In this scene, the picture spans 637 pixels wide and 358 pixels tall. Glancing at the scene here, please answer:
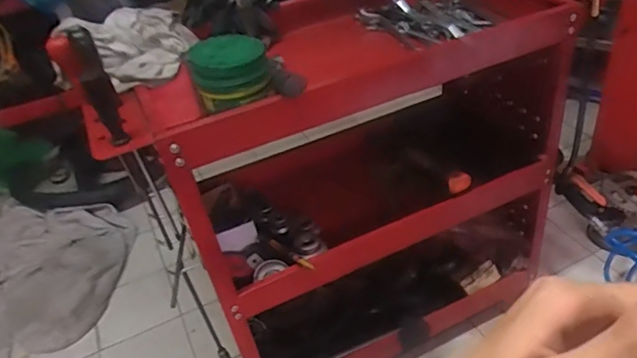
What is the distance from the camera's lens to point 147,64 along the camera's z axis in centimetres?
80.4

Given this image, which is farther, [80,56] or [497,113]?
[497,113]

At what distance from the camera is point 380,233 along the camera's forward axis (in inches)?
36.73

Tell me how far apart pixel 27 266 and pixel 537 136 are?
162.2cm

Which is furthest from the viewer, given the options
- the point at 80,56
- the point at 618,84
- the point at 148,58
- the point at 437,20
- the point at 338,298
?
the point at 618,84

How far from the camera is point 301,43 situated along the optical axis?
105.4 cm

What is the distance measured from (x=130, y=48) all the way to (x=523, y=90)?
75.0 centimetres

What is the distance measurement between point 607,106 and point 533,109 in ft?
2.025

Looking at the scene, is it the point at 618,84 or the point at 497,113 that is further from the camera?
the point at 618,84

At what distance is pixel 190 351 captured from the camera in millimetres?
1291

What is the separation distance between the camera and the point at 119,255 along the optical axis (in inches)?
66.23

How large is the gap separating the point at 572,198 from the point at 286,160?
0.660 metres

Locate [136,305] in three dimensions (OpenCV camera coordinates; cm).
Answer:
(-48.1, 34.1, 146.5)

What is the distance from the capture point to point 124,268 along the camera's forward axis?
1.583 meters

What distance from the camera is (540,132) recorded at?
1.021 m

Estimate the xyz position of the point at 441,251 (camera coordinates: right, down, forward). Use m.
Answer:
(0.302, 0.178, 1.257)

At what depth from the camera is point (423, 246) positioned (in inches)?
49.02

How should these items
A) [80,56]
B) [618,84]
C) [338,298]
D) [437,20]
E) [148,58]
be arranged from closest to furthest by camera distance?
1. [80,56]
2. [148,58]
3. [437,20]
4. [338,298]
5. [618,84]

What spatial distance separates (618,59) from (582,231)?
19.33 inches

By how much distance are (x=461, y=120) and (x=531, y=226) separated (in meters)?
0.281

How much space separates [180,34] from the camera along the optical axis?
36.55 inches

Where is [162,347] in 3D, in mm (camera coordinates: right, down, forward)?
(-382, 419, 1337)

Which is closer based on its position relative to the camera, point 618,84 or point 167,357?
point 167,357
